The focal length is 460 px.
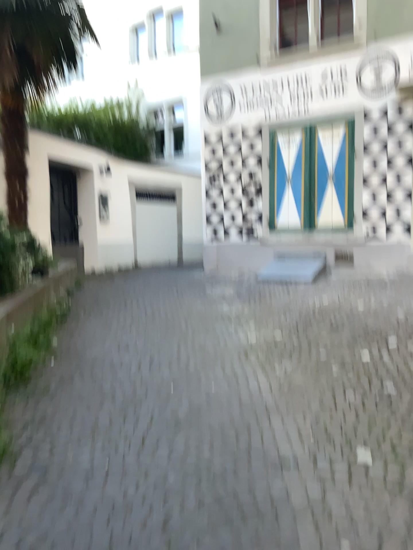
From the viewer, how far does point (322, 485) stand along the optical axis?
6.83 ft

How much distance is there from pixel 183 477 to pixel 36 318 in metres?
2.55

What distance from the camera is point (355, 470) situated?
2178 mm

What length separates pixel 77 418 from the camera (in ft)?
8.66

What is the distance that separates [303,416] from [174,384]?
3.03 feet

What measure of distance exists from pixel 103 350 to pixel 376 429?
7.51 feet

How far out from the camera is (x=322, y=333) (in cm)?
444

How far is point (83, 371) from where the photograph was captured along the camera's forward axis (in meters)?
3.38

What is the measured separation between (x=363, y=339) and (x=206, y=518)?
2.69m

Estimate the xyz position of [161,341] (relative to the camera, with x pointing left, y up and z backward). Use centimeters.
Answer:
(41, -67, -422)

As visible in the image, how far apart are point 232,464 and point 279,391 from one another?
37.8 inches

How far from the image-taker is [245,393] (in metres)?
3.09

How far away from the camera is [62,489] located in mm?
2016

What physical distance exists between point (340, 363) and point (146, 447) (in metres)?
1.82

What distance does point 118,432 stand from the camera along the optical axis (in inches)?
98.8

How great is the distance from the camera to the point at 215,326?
15.8 feet

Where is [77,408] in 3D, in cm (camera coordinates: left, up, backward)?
(77, -84, -277)

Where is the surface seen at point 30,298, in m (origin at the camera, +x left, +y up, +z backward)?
(1.64, -0.28, -4.30)
